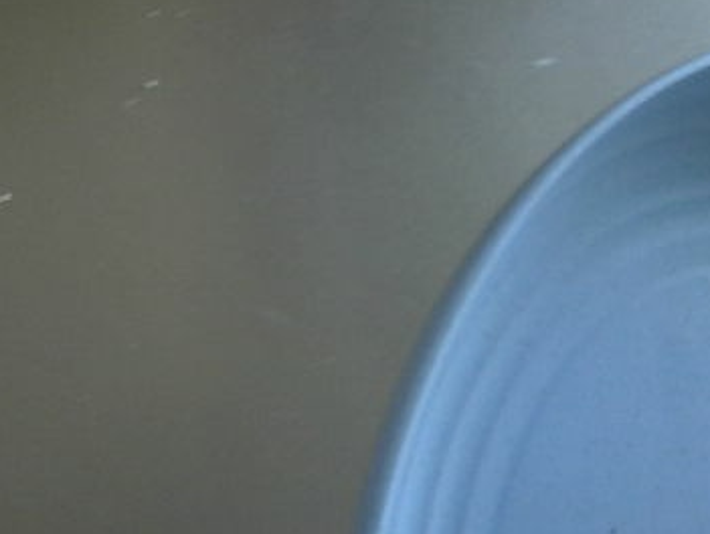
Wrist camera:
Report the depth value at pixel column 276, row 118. 26.8 centimeters
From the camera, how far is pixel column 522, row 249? 18.1 centimeters
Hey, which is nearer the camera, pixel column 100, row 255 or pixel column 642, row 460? pixel column 642, row 460
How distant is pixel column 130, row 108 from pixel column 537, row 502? 14.1 centimeters
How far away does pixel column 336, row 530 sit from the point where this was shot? 27.8 centimeters
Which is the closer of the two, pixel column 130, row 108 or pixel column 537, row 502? pixel column 537, row 502
